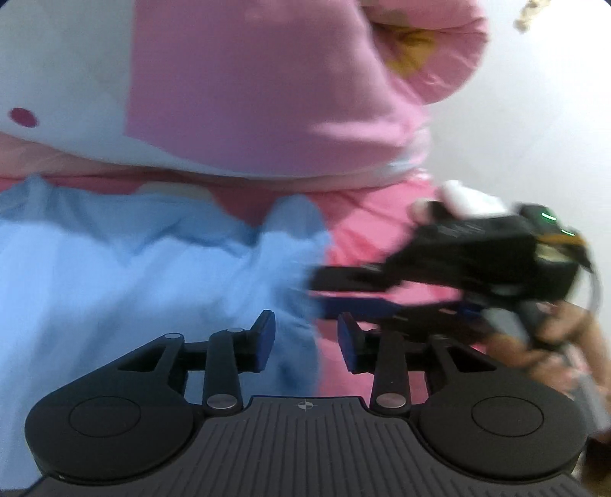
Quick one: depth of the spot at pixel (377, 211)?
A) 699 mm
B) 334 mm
B
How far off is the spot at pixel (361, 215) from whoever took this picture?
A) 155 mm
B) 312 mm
B
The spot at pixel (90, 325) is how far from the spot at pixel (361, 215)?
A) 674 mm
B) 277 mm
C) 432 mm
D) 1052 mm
B
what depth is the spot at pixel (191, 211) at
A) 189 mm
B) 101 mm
A
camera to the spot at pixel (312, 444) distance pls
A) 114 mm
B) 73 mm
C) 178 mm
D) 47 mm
D
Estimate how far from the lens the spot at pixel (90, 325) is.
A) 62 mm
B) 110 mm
B
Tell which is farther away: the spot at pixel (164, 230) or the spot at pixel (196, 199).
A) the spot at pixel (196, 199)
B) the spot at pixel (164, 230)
A
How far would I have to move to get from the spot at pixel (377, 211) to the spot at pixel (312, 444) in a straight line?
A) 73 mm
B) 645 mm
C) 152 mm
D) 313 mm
D
